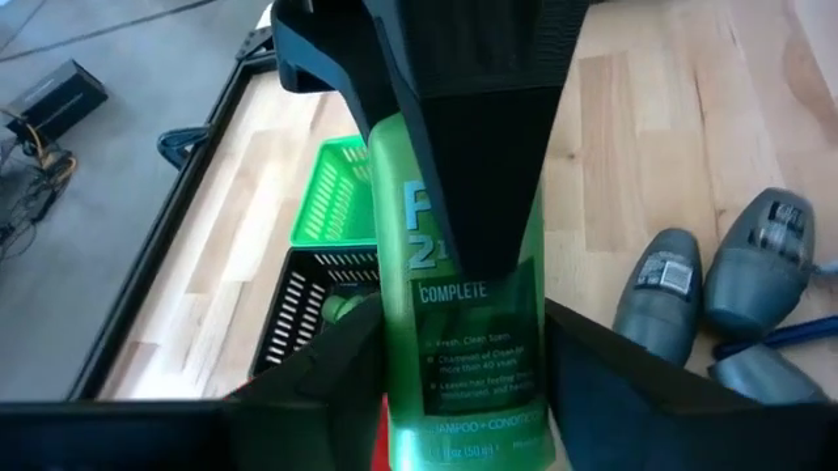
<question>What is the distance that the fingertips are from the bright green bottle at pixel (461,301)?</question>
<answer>1.0 inches.</answer>
